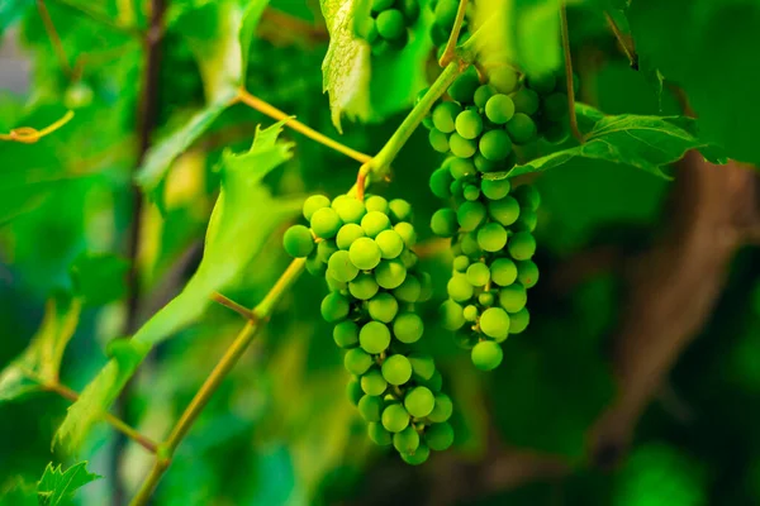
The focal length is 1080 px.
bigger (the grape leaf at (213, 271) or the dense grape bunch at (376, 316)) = The grape leaf.
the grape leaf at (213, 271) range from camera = 414 mm.
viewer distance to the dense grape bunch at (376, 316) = 428 mm.
